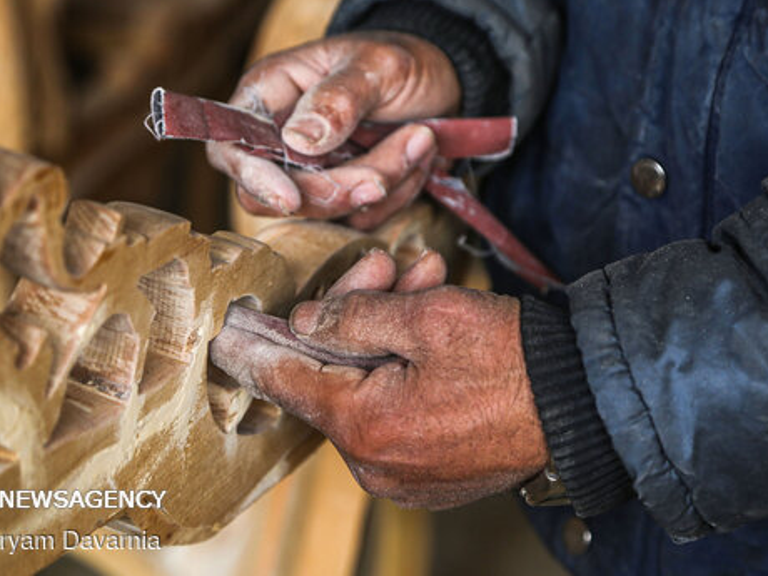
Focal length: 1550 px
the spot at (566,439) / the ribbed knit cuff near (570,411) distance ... 1.2 cm
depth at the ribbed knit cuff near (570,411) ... 66.2 cm
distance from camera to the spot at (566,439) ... 66.3 cm
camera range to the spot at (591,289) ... 67.5 cm
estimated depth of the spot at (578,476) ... 67.0 cm
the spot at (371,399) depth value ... 67.1 cm
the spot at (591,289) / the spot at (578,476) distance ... 8.1 cm
